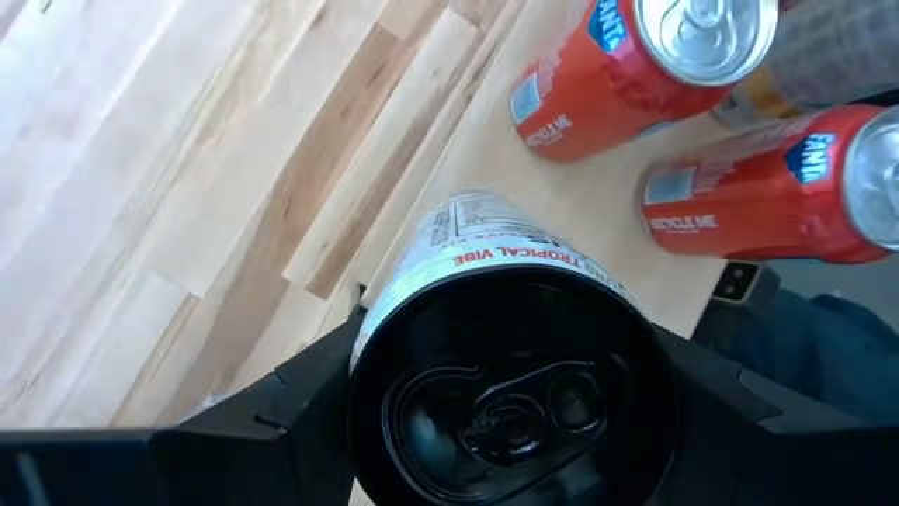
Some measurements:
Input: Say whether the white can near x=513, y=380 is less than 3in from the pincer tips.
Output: yes
